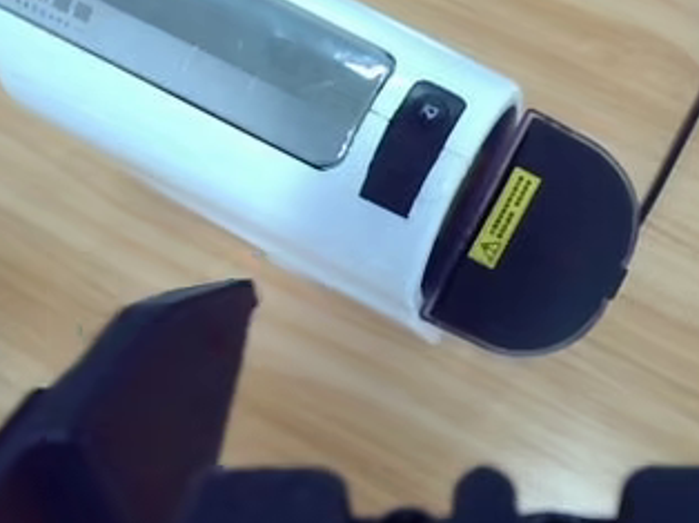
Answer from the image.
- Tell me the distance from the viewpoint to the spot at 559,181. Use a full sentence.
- The depth of the spot at 559,181 is 277 mm.
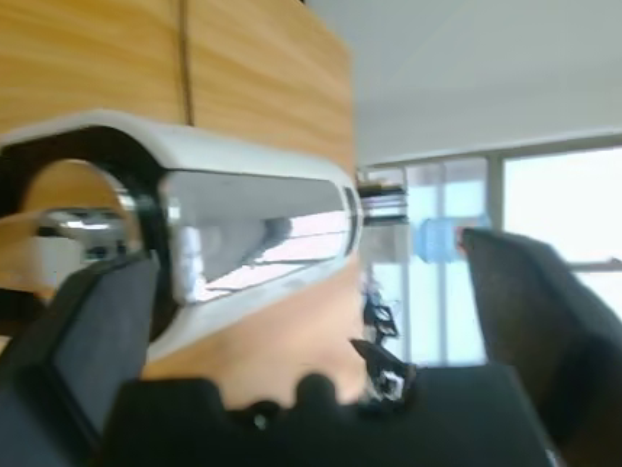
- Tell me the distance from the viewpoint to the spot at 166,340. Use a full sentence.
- The depth of the spot at 166,340 is 158 mm.
